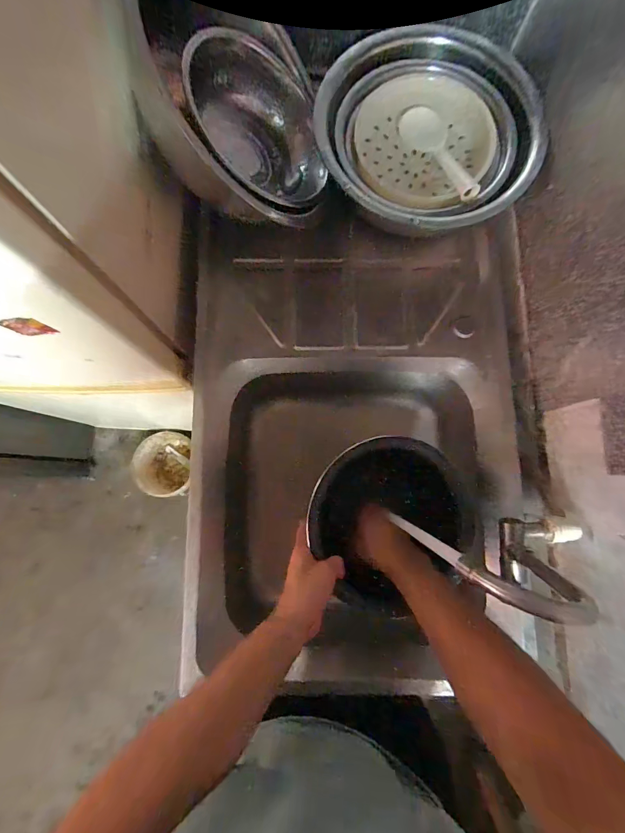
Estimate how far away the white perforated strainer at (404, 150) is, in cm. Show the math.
Edges: (353, 141), (498, 141)
Real span ≈ 23.4 cm
Apparent span = 498 - 353 = 145 px
Focal length ≈ 360 px
Distance = focal length × real span / apparent span = 360 × 23.4 / 145 = 58.1 cm
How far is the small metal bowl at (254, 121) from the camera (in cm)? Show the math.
Edges: (203, 28), (306, 215)
Real span ≈ 32.3 cm
Apparent span = √((306 - 203)² + (215 - 28)²) = 213 px
Distance = focal length × real span / apparent span = 360 × 32.3 / 213 = 54.6 cm
